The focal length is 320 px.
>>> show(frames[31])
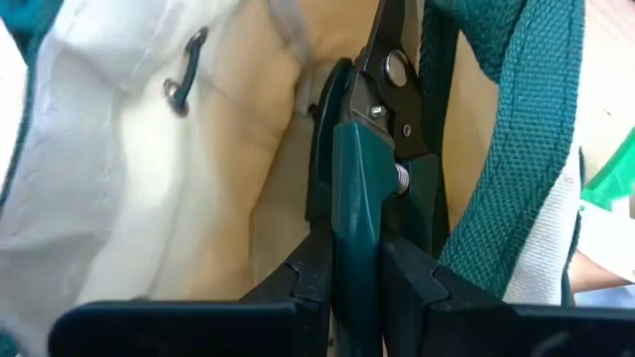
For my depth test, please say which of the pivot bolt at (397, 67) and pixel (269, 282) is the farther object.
The pivot bolt at (397, 67)
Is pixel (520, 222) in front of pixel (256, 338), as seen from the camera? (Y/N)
N
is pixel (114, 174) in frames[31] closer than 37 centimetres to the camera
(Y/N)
Y
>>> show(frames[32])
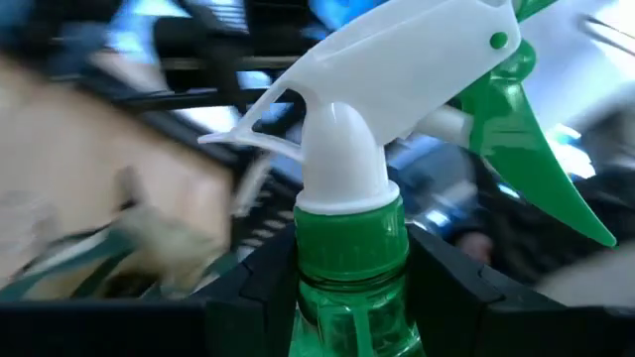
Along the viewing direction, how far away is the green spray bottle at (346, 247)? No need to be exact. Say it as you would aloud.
Eight centimetres
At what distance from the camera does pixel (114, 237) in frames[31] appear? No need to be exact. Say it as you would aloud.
Eighteen centimetres
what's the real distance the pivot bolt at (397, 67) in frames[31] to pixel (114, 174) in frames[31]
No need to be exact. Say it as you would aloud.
Sixteen centimetres
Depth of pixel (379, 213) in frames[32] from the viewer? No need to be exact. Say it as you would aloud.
Eight centimetres
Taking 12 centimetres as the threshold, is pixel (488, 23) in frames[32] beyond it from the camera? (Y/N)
N
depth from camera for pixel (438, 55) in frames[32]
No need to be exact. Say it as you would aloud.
Eight centimetres
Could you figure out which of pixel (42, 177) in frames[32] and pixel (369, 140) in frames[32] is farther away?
Pixel (42, 177) in frames[32]
